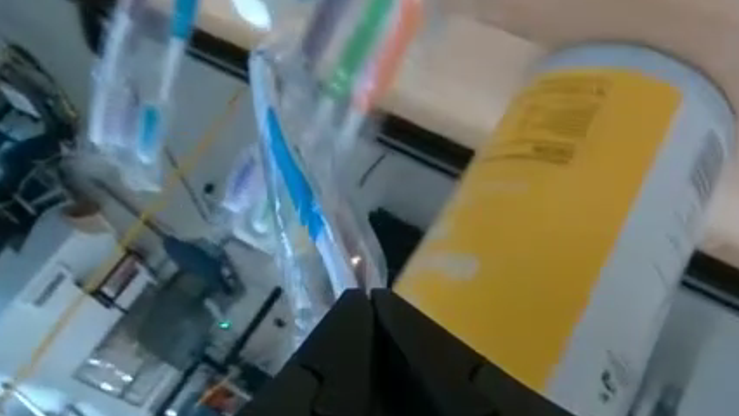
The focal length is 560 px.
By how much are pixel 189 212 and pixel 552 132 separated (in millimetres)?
3917

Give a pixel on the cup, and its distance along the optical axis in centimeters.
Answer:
[587, 222], 22.7 centimeters

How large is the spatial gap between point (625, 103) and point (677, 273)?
0.245 ft

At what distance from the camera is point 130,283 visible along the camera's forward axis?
376.9 cm

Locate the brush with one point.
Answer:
[287,165]

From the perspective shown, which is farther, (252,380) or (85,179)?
(85,179)

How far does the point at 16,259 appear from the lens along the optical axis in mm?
3594

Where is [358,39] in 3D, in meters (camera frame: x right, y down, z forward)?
(-0.005, -0.065, 0.215)

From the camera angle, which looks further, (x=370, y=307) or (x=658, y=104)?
(x=658, y=104)

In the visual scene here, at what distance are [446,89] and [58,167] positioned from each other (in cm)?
412.6

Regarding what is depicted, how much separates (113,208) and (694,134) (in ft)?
13.51

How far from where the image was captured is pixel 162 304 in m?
3.73

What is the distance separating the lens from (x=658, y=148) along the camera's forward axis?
9.64 inches

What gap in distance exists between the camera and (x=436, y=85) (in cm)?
37.0

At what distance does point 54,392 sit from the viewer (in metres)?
3.49

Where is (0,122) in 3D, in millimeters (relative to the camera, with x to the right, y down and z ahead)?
(-2606, -609, 3712)

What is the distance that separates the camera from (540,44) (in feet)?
0.99

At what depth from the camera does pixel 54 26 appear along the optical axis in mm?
2932

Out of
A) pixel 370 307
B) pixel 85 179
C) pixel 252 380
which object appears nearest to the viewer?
pixel 370 307
